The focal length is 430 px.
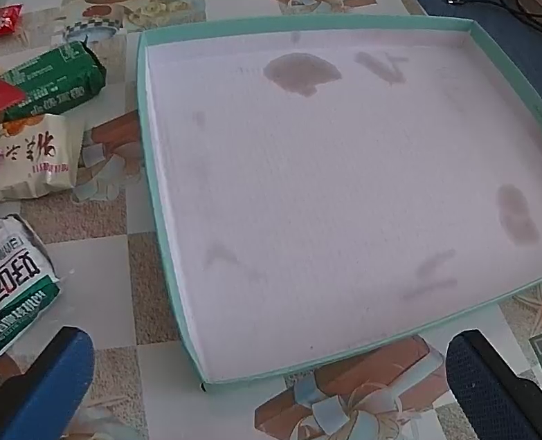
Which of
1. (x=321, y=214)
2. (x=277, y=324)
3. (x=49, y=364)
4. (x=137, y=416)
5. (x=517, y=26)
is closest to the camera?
(x=49, y=364)

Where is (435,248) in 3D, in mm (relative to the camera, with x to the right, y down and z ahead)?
(95, 17, 234)

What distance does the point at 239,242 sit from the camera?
0.22 m

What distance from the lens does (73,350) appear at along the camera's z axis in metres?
0.09

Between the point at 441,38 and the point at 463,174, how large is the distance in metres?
0.15

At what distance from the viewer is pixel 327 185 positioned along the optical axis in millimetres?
248

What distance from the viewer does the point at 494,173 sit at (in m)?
0.27

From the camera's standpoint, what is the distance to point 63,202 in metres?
0.23

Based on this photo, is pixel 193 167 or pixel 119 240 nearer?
pixel 119 240

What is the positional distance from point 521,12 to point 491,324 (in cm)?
42.6

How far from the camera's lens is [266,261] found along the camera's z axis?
0.721 ft

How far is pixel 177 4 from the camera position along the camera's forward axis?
33.4cm

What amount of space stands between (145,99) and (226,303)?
12.5cm

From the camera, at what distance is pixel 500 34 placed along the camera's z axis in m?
0.38

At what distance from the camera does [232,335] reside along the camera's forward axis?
0.20 m

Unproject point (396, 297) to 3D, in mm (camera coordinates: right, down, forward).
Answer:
(67, 42, 217)

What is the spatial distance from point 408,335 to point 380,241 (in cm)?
5.6

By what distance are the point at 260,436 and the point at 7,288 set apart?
0.441 ft

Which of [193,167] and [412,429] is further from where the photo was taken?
[193,167]

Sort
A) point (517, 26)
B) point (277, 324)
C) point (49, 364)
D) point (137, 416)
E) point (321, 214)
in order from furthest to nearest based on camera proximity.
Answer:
1. point (517, 26)
2. point (321, 214)
3. point (277, 324)
4. point (137, 416)
5. point (49, 364)

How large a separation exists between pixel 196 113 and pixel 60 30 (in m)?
0.17

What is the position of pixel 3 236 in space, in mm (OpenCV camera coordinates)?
(-134, 9, 183)

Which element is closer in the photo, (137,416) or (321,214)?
(137,416)
